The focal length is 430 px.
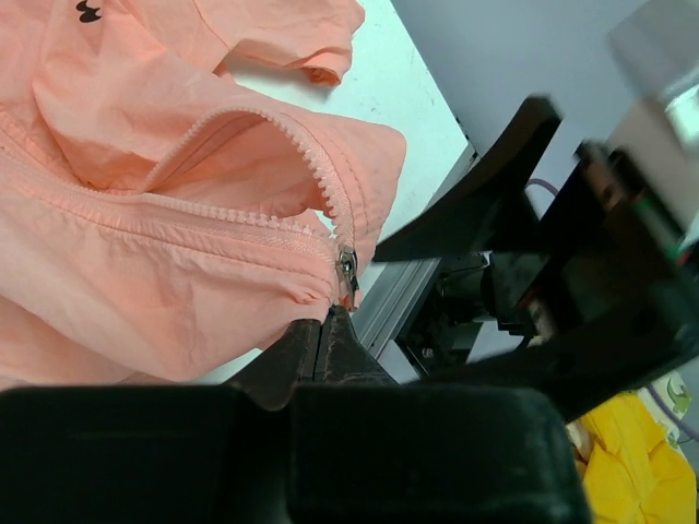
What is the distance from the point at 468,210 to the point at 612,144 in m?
0.073

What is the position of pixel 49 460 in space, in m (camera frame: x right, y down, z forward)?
(-0.021, 0.014, 0.031)

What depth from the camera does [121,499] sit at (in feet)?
0.096

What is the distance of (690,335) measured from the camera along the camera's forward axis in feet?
0.435

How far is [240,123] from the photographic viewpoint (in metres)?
0.177

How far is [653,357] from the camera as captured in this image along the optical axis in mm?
139

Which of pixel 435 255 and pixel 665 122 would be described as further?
pixel 435 255

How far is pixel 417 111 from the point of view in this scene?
538mm

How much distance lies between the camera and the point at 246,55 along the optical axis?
0.349 metres

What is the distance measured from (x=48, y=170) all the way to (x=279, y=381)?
0.243m

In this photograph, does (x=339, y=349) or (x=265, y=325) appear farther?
(x=265, y=325)

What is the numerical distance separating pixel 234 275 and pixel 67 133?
0.179m

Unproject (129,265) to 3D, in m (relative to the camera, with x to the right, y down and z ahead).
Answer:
(-0.091, 0.000, 0.184)

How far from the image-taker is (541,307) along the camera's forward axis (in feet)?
0.718

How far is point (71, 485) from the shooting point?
30 millimetres

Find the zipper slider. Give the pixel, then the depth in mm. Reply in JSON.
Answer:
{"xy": [347, 268], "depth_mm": 152}

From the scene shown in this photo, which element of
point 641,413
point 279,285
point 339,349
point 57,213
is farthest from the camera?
point 641,413

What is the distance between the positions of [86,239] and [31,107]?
116 millimetres
